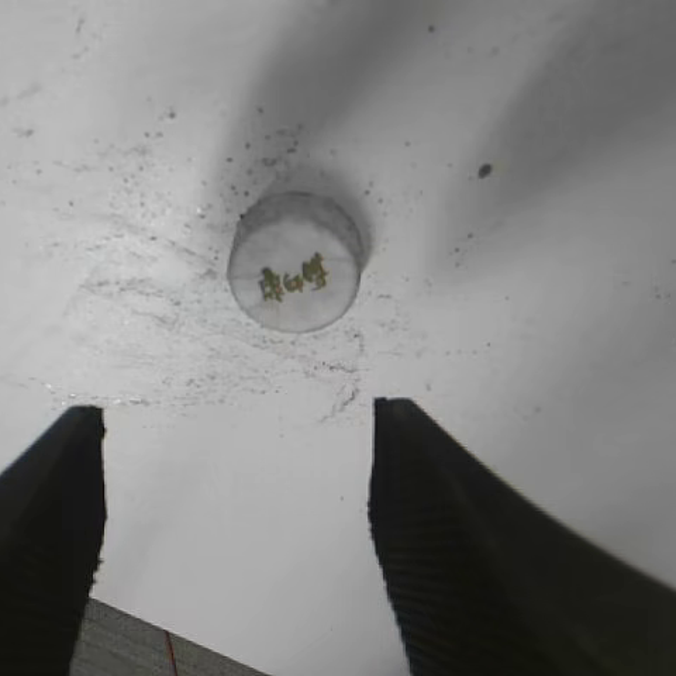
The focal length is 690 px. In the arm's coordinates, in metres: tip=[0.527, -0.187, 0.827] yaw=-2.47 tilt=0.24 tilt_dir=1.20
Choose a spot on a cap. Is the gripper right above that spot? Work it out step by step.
Cap: pixel (293, 262)
Going straight down, the gripper lands at: (272, 332)
Offset right in the picture: about 0.004 m
Offset up in the picture: about 0.018 m
Picture right, in the arm's axes = (cos(yaw), sin(yaw)) = (cos(-2.47), sin(-2.47)) = (-0.783, -0.622)
Picture up, in the arm's axes = (-sin(yaw), cos(yaw)) = (0.622, -0.783)
Move = offset right * picture right + offset up * picture up = 0.004 * (-0.783, -0.622) + 0.018 * (0.622, -0.783) = (0.008, -0.017) m
Goal = tip + move = (0.527, -0.187) + (0.008, -0.017) = (0.535, -0.204) m
Distance to move = sqrt(0.008^2 + (-0.017)^2) = 0.019 m
Lined up (within 0.02 m)? 0.019 < 0.02, so yes
